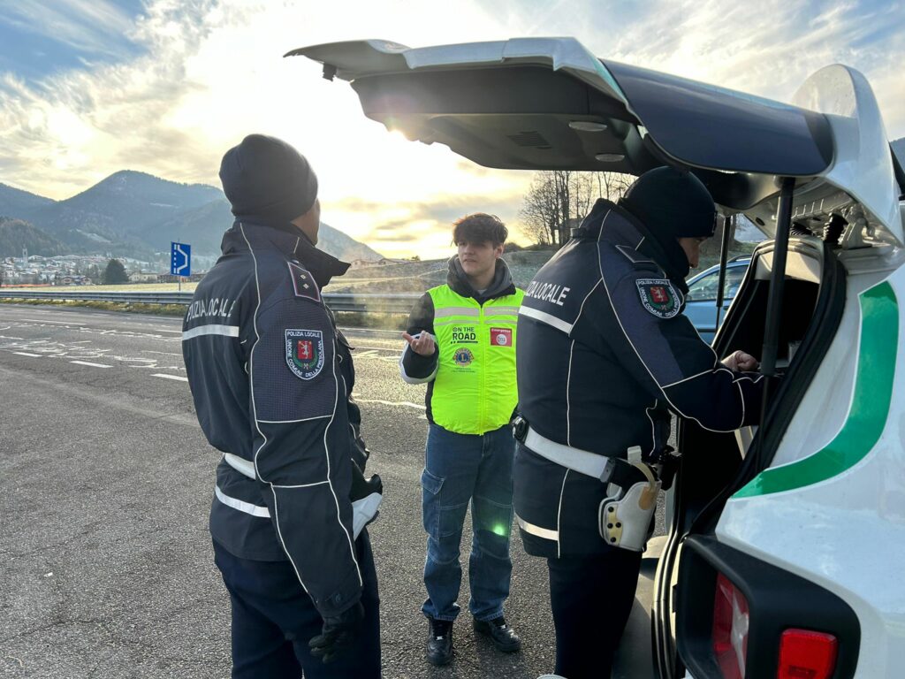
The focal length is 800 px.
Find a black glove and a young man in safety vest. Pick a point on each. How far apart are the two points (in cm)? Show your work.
Black glove: at (338, 634), depth ≈ 168.4 cm
Young man in safety vest: at (467, 430), depth ≈ 275.9 cm
Difference in the image plane ≈ 42.6 cm
Depth difference = 275.9 - 168.4 = 107.5 cm
Straight-line distance = √(difference in the image plane² + depth difference²) = √(42.6² + 107.5²) = 115.6 cm
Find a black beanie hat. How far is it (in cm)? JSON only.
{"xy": [268, 180], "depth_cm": 178.5}
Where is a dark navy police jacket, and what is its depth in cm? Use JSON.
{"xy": [277, 408], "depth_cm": 162.4}
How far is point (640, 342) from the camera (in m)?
1.716
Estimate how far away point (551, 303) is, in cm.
188.1
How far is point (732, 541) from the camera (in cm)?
134.2
